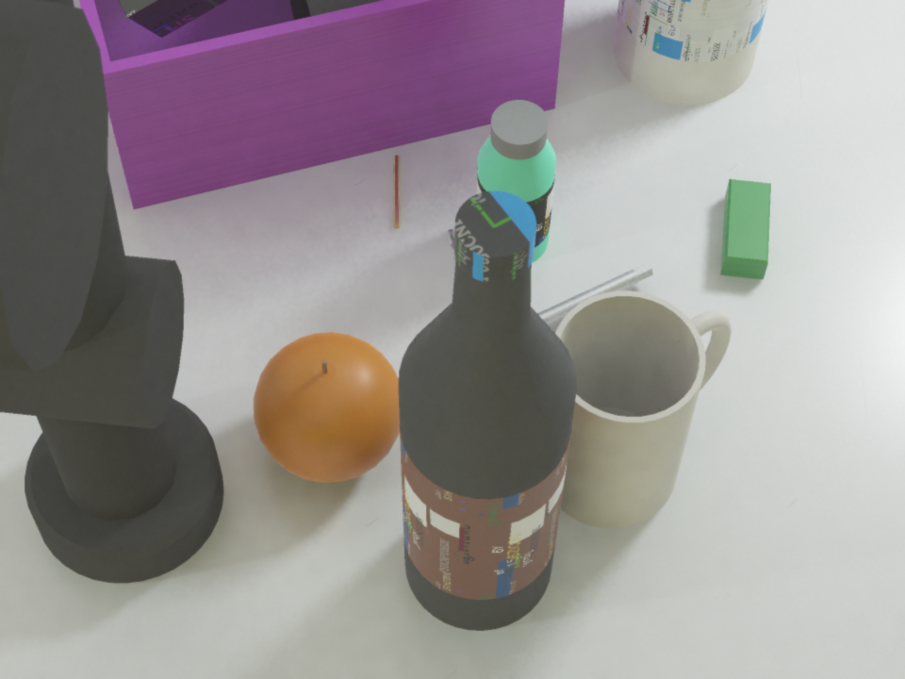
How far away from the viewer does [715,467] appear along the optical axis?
0.920 metres

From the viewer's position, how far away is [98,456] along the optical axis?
2.642 feet

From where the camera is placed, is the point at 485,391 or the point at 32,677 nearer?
the point at 485,391

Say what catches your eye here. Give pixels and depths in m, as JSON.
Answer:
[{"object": "bottle", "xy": [485, 430], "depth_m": 0.703}, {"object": "block", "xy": [746, 229], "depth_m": 0.978}]

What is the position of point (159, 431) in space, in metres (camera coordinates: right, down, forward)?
(-0.141, 0.044, 0.829)

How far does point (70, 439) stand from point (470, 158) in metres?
0.337

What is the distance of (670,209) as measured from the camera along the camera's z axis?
39.70 inches

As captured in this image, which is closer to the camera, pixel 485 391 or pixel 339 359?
pixel 485 391

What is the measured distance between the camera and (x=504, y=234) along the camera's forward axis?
2.071ft

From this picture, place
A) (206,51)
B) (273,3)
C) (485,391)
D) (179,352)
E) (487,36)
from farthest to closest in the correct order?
1. (273,3)
2. (487,36)
3. (206,51)
4. (179,352)
5. (485,391)

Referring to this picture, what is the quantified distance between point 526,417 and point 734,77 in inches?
16.23

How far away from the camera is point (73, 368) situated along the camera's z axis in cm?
73.2

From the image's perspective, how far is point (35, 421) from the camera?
931 mm

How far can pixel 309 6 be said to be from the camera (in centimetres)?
98.0

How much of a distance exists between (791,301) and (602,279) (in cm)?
10.7

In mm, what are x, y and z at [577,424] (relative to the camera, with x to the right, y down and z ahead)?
(60, 41, 824)

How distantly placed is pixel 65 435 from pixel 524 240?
271 mm

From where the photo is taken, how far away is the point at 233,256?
0.988 m
